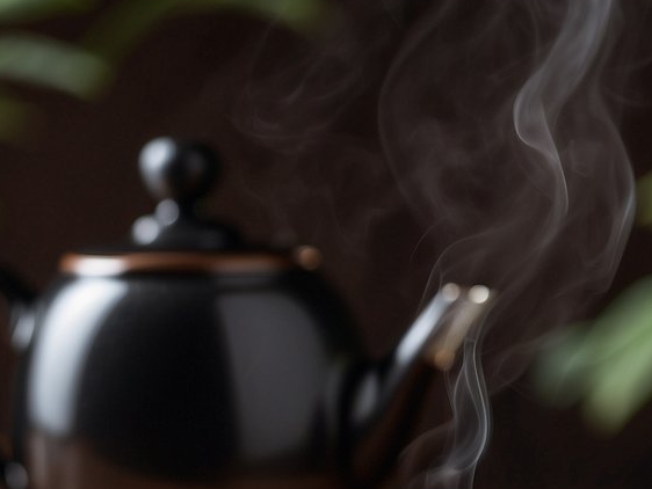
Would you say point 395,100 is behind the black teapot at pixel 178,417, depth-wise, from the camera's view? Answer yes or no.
yes
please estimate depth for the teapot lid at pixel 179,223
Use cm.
82.8 cm
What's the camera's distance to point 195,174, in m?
0.824 m
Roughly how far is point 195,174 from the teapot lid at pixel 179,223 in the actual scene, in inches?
0.7 in
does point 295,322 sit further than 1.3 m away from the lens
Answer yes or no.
no
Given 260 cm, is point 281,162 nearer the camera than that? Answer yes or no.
yes
